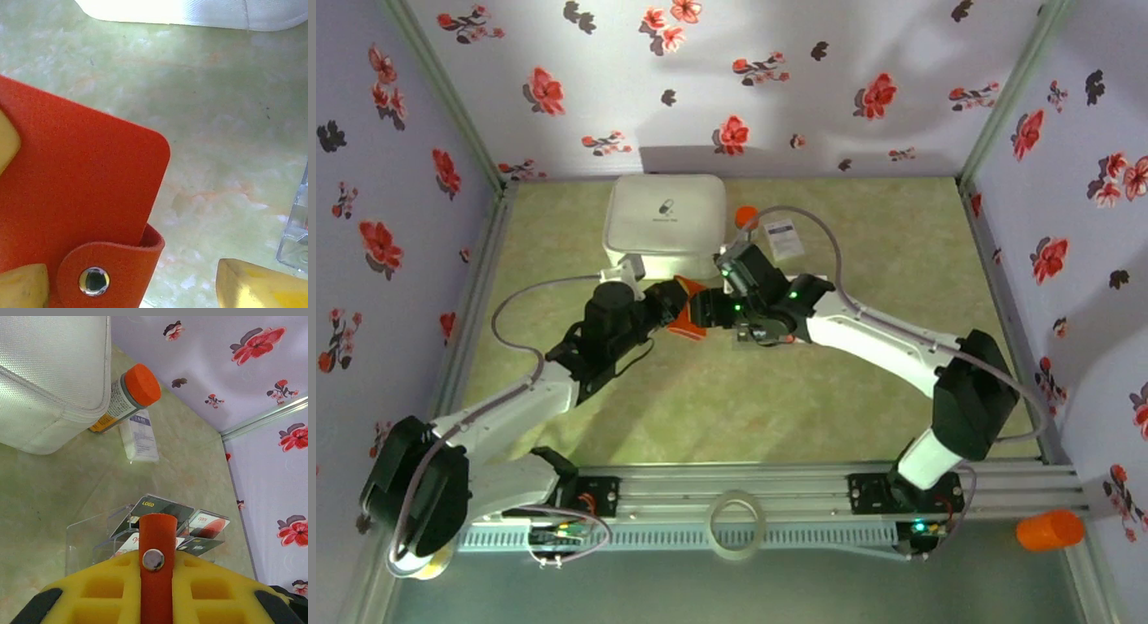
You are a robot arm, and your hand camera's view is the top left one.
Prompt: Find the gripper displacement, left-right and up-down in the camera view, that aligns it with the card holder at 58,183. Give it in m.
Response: Left 0.023 meters, up 0.028 meters

